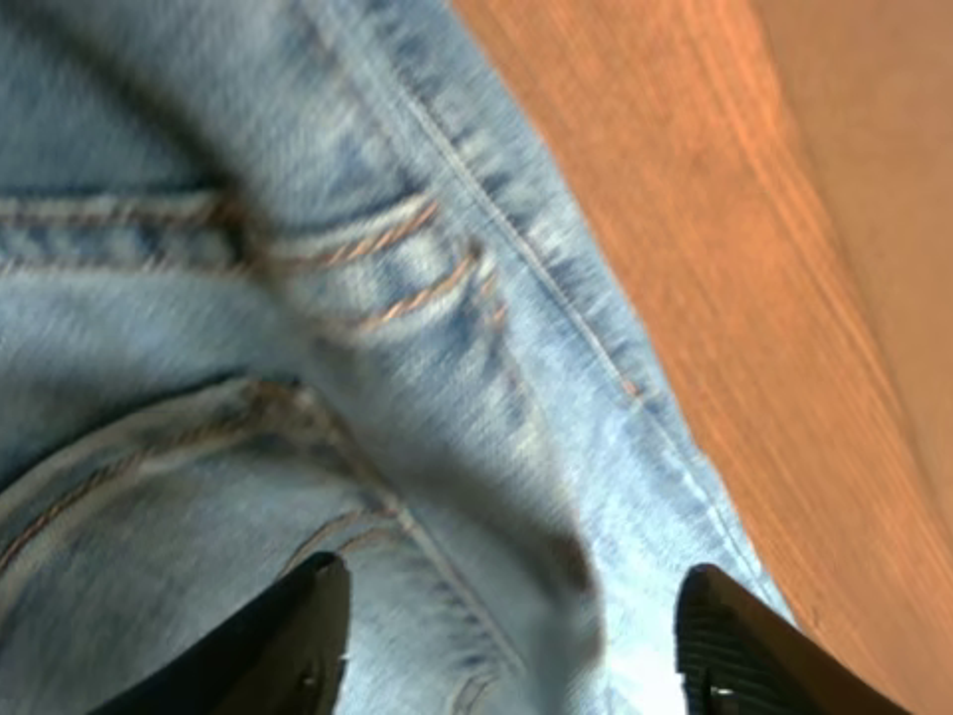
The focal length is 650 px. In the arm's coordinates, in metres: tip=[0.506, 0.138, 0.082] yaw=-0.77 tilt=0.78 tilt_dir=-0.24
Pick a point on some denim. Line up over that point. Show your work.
Denim: pixel (267, 344)
Spot straight below the gripper: (273, 460)
Gap right in the picture ~ 0.000 m
Gap up in the picture ~ 0.030 m
Picture right, in the arm's axes = (cos(yaw), sin(yaw)) = (cos(-0.77), sin(-0.77)) = (0.718, -0.696)
Picture up, in the arm's axes = (-sin(yaw), cos(yaw)) = (0.696, 0.718)
Move = gap right * picture right + gap up * picture up = 0.000 * (0.718, -0.696) + 0.030 * (0.696, 0.718) = (0.021, 0.022) m
Goal = tip + move = (0.506, 0.138) + (0.021, 0.022) = (0.527, 0.160) m
Distance to move = sqrt(0.021**2 + 0.022**2) = 0.030 m
Lined up to begin with (within 0.02 m)? 0.030 >= 0.02, so no
